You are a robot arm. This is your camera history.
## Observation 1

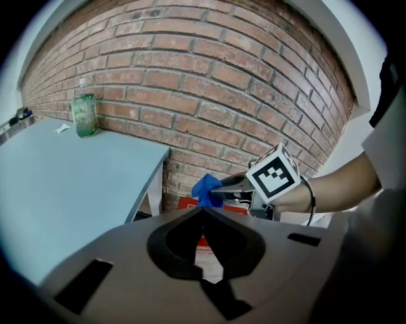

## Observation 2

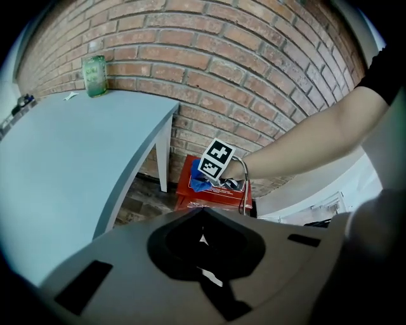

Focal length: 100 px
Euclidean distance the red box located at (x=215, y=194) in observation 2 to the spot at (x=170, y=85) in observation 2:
0.450m
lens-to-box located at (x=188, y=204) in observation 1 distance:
0.399m
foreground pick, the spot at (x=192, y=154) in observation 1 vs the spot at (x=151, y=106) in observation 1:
the spot at (x=151, y=106) in observation 1
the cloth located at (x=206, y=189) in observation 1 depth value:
0.239m
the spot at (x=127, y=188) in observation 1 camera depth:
0.155m
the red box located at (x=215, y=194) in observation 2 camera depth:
0.391m
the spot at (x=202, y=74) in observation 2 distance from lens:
0.245m
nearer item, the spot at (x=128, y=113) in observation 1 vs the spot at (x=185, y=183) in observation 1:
the spot at (x=128, y=113) in observation 1
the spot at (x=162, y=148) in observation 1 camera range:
0.304m
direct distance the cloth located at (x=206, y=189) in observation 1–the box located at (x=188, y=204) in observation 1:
0.213m
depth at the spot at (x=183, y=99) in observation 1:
0.250m
